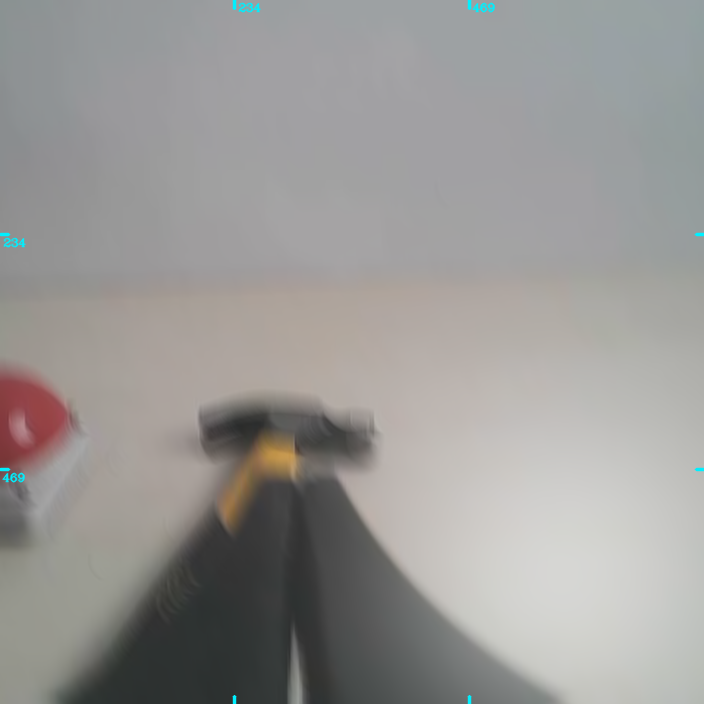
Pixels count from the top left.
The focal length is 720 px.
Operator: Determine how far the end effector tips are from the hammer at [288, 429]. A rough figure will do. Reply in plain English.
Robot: The hammer at [288, 429] is 329 millimetres away.
